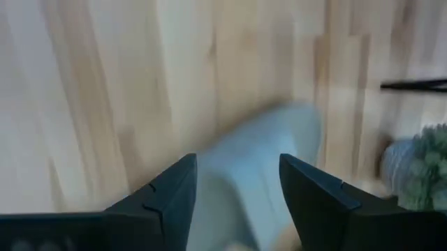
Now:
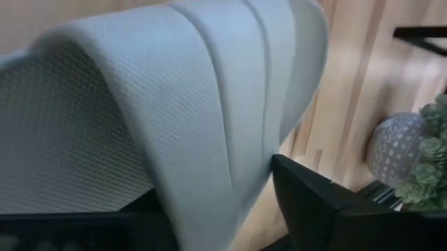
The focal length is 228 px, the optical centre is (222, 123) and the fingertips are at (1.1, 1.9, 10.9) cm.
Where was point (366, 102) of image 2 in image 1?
[369, 134]
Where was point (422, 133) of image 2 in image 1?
[414, 157]
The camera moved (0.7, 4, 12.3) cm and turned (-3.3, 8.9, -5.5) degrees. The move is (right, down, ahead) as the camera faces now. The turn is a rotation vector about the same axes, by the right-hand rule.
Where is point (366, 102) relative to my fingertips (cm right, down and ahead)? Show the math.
In image 1: (369, 134)
Lens distortion: small
Without the rotation = (369, 134) rotated by (3.3, -8.9, 5.5) degrees = (322, 132)
Disparity in x = 322 - 366 = -44 px
Pixels from centre = 322 - 222 = 100 px
Depth = (focal length × move right - pixels from centre × move ahead) / disparity = (228 × 0.7 - 100 × 12.3) / (-44) = (159.6 - 1230) / (-44) = -1070.4 / (-44) = 24.3 cm
Right of the camera ≈ 15.5 cm
Down from the camera ≈ -2.3 cm
Offset = (right, down, depth) - fingertips = (15.5, -2.3, 24.3) - (1.1, 1.9, 10.9) = (14.4, -4.2, 13.4) cm
If I closed now, would that point be between the fingertips? no
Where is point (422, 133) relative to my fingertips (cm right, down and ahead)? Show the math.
In image 1: (414, 157)
Lens distortion: small
Without the rotation = (414, 157) rotated by (3.3, -8.9, 5.5) degrees = (356, 155)
Disparity in x = 356 - 422 = -66 px
Pixels from centre = 356 - 222 = 134 px
Depth = (focal length × move right - pixels from centre × move ahead) / disparity = (228 × 0.7 - 134 × 12.3) / (-66) = (159.6 - 1648.2) / (-66) = -1488.6 / (-66) = 22.6 cm
Right of the camera ≈ 20.1 cm
Down from the camera ≈ 1.0 cm
Offset = (right, down, depth) - fingertips = (20.1, 1.0, 22.6) - (1.1, 1.9, 10.9) = (19.0, -0.9, 11.7) cm
If I closed now, would that point be between the fingertips? no
